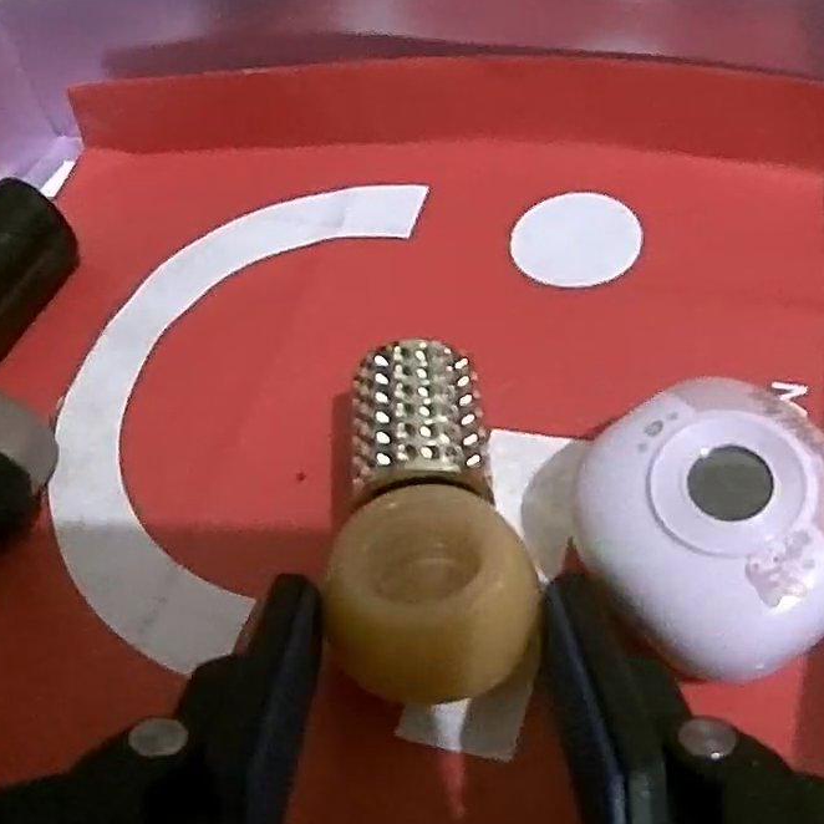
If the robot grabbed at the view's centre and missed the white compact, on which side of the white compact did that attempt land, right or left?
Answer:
left
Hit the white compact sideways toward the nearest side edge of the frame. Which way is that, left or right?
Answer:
right
